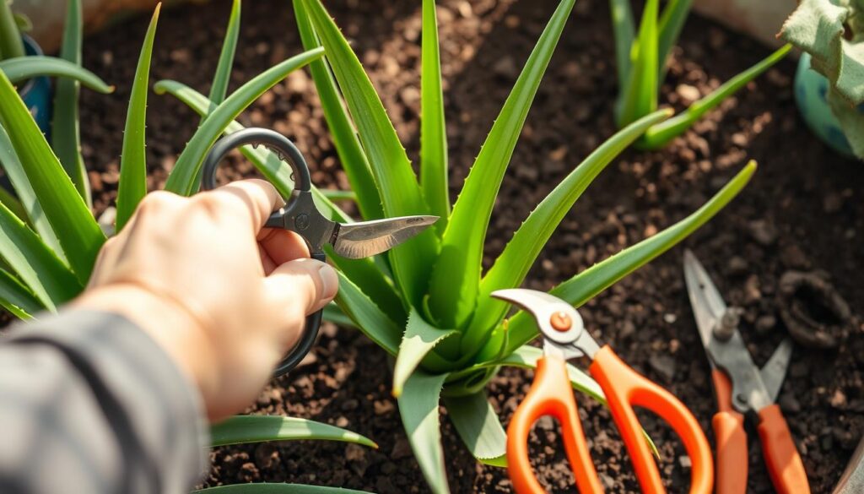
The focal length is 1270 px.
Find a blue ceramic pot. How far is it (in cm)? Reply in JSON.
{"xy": [37, 92], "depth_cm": 74.6}
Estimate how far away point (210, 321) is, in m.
0.47
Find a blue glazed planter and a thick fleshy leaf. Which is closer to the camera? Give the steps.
Blue glazed planter: at (818, 107), depth: about 80.7 cm
Thick fleshy leaf: at (618, 265), depth: about 62.6 cm
Compare the depths: 62.6 < 80.7
Answer: thick fleshy leaf
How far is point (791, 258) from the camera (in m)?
0.79
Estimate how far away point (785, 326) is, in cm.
76.7
